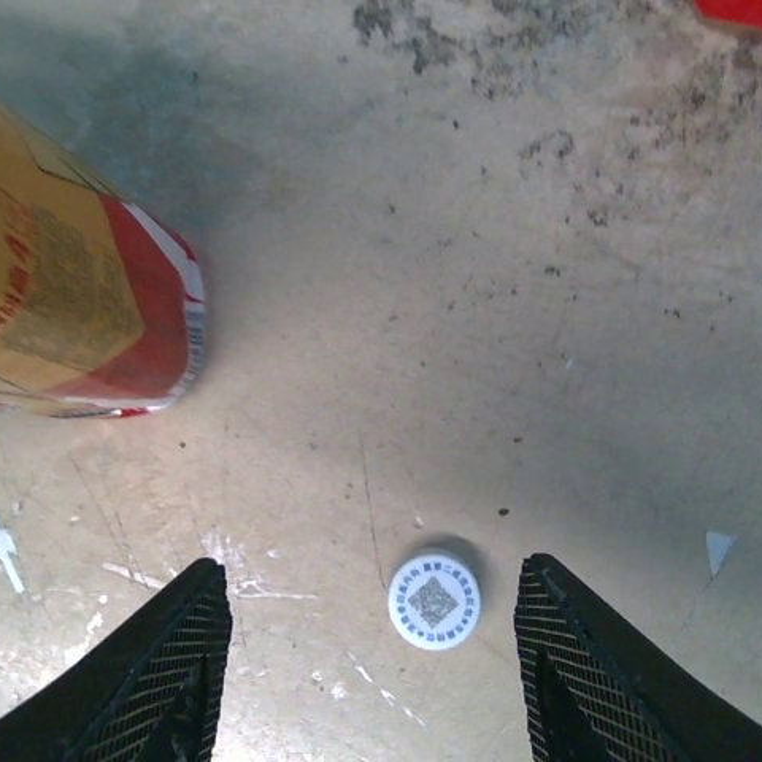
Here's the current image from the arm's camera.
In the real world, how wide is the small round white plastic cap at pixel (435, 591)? Looks like 2.9 centimeters.
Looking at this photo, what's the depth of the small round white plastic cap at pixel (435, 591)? About 19.3 centimeters.
